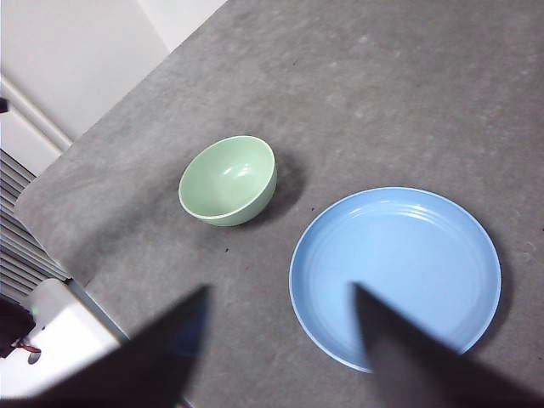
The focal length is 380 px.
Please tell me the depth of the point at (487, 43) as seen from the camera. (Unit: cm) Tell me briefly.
The z-distance from the camera to the point at (487, 43) is 55 centimeters.
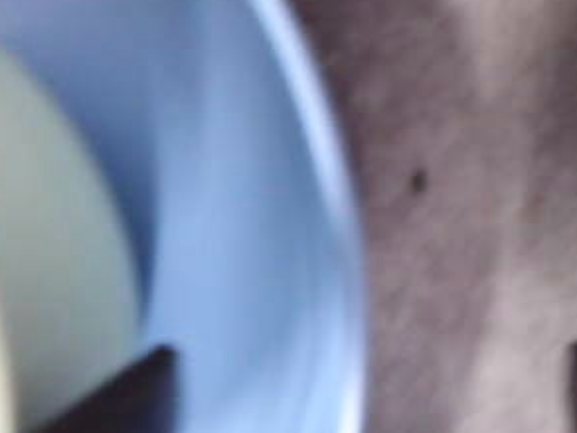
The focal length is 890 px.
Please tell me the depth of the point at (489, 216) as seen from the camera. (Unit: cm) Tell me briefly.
The z-distance from the camera to the point at (489, 216) is 14 centimeters.
